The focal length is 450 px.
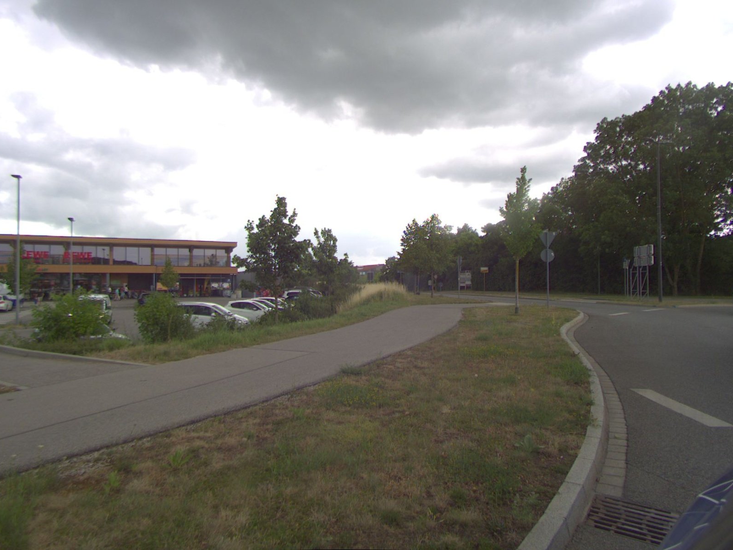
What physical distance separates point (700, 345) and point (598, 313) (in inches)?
339

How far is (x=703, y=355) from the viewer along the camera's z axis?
814 centimetres

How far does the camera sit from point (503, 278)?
60.8m

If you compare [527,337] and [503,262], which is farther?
[503,262]

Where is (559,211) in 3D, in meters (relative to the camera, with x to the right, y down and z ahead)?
(23.05, -7.30, 55.49)

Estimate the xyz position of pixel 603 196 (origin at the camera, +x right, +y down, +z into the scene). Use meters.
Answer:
(18.60, -5.96, 36.57)

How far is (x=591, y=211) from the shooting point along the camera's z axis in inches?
1624

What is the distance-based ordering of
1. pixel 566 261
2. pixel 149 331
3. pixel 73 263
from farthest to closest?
pixel 73 263, pixel 566 261, pixel 149 331

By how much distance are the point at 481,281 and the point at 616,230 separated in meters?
32.5

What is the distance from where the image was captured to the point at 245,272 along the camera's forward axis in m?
19.6

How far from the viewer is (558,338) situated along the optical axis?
32.0 ft

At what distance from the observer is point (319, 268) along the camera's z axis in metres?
35.1

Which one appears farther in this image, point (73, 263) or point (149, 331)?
point (73, 263)

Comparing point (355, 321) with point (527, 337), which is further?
point (355, 321)

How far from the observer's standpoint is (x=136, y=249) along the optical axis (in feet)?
214

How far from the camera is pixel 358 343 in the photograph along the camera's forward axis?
9286mm

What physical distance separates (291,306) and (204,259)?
51727mm

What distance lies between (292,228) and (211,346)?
10.5 m

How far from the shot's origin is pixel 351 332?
37.9 ft

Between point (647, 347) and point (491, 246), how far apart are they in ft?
183

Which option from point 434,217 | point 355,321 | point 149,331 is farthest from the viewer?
point 434,217

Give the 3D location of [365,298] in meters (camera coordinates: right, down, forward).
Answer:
(-0.07, 1.20, 24.07)

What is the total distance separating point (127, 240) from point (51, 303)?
5629 cm
